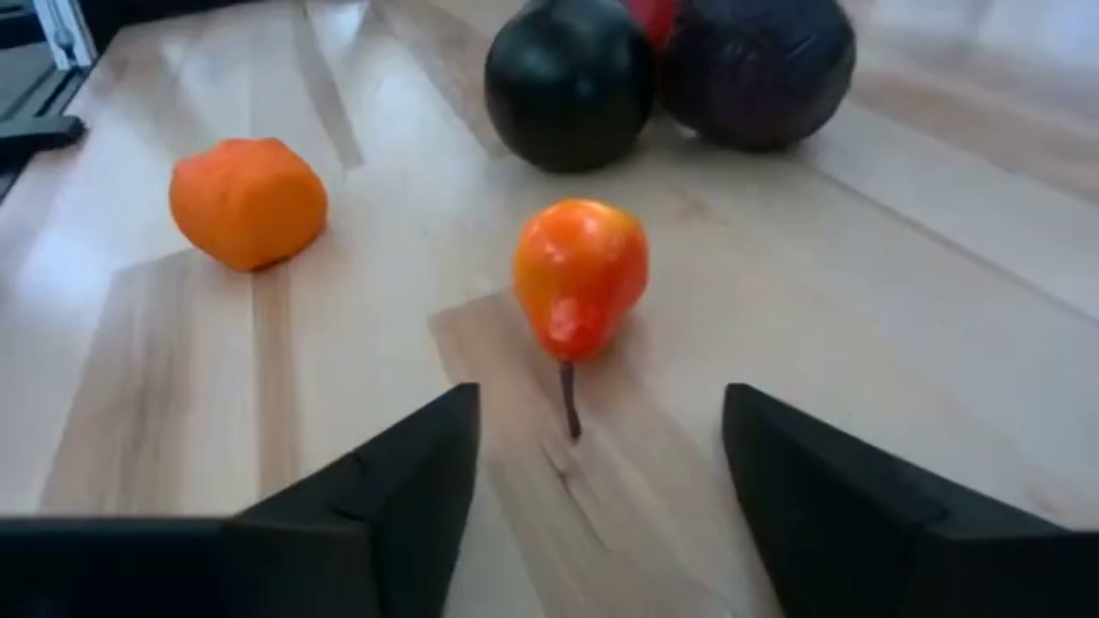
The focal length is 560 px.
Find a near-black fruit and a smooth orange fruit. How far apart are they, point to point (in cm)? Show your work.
Near-black fruit: at (570, 66), depth ≈ 16.3 cm
Smooth orange fruit: at (246, 194), depth ≈ 15.3 cm
Difference across the image ≈ 9.9 cm
Depth difference = 16.3 − 15.3 = 1.0 cm
Distance = √(difference across the image² + depth difference²) = √(9.9² + 1.0²) = 10.0 cm
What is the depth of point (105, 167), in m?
0.23
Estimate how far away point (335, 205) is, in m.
0.18
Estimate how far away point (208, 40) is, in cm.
35.2
